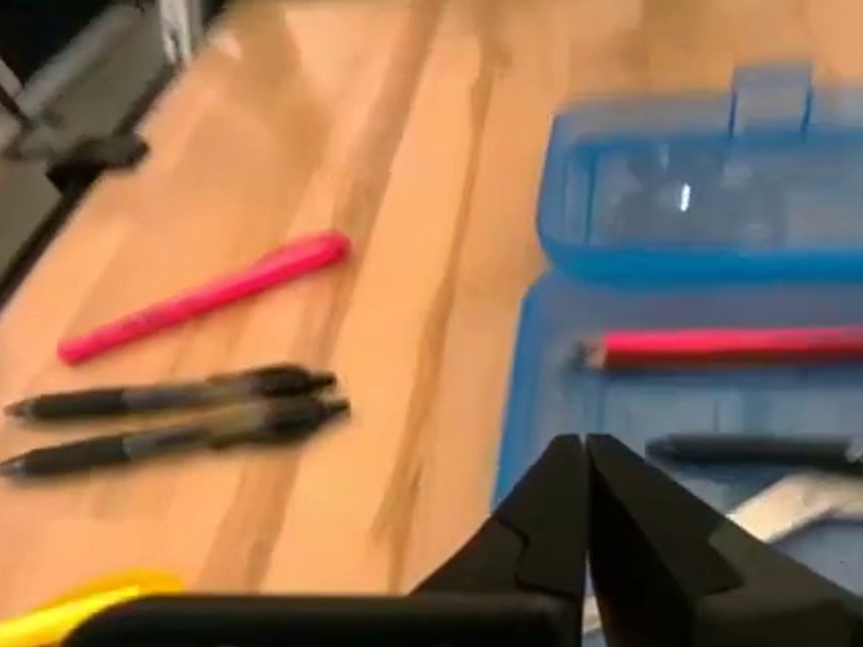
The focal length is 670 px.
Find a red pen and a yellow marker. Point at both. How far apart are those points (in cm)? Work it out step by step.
Red pen: at (313, 252), depth ≈ 30.9 cm
Yellow marker: at (31, 631), depth ≈ 20.7 cm
Offset across the image ≈ 14.5 cm
Depth offset = 30.9 − 20.7 = 10.2 cm
Distance = √(offset across the image² + depth offset²) = √(14.5² + 10.2²) = 17.7 cm
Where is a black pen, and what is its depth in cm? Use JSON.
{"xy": [280, 421], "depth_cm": 25.0}
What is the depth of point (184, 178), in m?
0.376
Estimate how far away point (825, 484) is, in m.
0.204
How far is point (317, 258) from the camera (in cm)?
30.9
